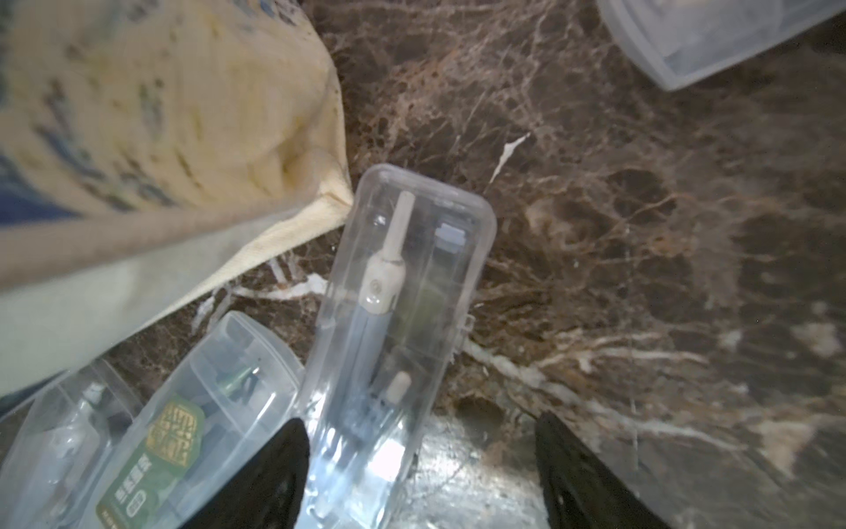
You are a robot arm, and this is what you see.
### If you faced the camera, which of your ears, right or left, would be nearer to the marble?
left

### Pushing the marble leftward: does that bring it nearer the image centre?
yes

